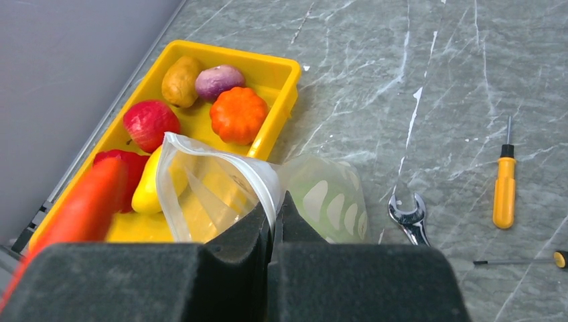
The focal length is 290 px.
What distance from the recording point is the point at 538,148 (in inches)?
13.53

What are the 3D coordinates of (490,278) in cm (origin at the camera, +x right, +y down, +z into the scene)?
(21.1, 12.4, 30.1)

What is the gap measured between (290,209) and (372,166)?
11.34 inches

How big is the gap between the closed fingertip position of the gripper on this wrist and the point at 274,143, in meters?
0.274

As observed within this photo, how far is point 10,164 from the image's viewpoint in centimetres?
46.0

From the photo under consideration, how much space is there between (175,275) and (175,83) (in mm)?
466

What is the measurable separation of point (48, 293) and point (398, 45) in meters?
0.506

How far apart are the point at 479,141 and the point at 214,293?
410mm

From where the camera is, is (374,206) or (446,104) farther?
(446,104)

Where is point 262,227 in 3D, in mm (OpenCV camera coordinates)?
(-9, 22, 94)

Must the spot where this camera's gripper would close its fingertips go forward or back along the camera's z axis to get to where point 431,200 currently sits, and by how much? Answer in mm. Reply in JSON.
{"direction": "forward", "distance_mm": 198}

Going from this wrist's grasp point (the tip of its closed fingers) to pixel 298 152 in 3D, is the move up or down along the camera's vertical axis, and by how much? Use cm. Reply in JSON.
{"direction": "up", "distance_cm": 2.9}

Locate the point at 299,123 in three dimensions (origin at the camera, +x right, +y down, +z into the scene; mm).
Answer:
(16, -53, 434)

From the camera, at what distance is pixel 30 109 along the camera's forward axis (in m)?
0.467

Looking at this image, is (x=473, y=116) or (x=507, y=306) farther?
(x=473, y=116)

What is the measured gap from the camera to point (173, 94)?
44.9cm

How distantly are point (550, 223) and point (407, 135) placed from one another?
0.177 m

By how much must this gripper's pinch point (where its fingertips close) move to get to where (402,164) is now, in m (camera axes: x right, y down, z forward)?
(0.151, -0.013, 0.224)

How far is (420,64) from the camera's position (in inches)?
16.95

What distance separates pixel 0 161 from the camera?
449 millimetres

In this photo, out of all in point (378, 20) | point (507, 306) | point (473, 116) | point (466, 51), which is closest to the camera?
point (507, 306)

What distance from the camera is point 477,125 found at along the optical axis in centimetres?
37.2

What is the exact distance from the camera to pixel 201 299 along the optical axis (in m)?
0.035

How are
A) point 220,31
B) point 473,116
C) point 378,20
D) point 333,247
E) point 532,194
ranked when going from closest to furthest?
point 333,247 → point 532,194 → point 473,116 → point 378,20 → point 220,31

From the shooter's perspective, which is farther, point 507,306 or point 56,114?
point 56,114

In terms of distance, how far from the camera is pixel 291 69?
401mm

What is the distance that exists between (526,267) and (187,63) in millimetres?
515
